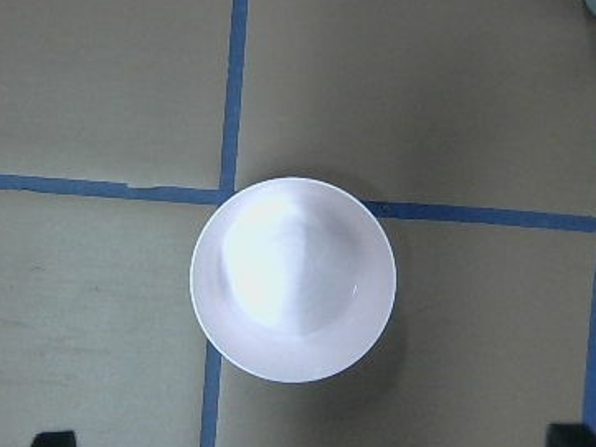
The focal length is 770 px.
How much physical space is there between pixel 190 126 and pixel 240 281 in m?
0.104

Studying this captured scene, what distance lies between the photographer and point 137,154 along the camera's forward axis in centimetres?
48.5

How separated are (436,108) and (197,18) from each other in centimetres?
16.2

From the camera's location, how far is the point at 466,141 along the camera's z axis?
48.9 cm

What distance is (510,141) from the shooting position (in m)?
0.489

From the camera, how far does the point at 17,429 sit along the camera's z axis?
0.500 metres

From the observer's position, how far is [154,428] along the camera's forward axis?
0.502 meters

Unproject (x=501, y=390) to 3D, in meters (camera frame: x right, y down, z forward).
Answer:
(0.128, 0.105, 0.504)

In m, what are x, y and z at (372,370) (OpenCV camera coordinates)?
(0.047, 0.093, 0.501)

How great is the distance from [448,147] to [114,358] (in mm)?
253

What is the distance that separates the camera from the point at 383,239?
0.448m

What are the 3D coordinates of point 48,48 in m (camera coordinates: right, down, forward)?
(-0.160, -0.112, 0.477)

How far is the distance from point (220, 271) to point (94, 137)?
0.118 metres

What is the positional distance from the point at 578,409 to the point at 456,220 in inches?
5.63

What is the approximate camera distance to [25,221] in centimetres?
48.7

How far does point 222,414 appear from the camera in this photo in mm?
502

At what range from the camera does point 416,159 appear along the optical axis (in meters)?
0.489

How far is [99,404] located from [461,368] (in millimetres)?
234
